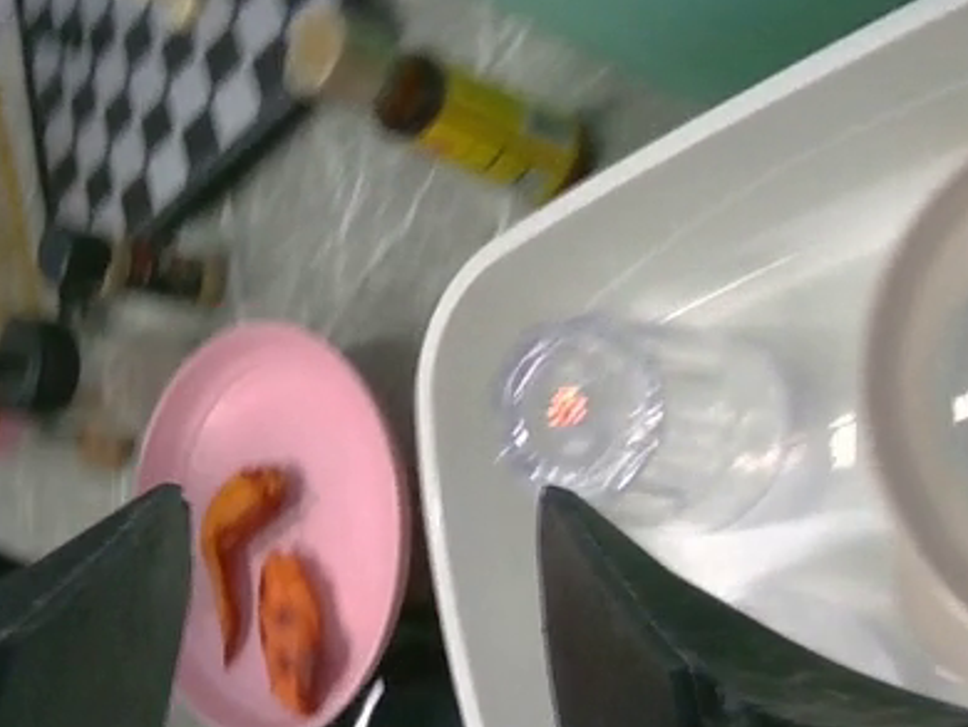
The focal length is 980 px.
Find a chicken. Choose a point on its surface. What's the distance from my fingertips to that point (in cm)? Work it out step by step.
Where the fingertips would meet: pixel (365, 504), depth ~ 14.9 cm
Chicken: pixel (289, 599), depth ~ 45.2 cm
Forward = object depth - fingertip depth = 45.2 - 14.9 = 30.3 cm
Right of the fingertips ~ -4.6 cm
Down from the fingertips ~ 8.2 cm
Straight-line distance = sqrt(forward**2 + right**2 + down**2) = sqrt(30.3**2 + (-4.6)**2 + 8.2**2) = 31.7 cm
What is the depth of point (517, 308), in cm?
38.4
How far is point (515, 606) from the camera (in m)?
0.379
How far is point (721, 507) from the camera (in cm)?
35.5
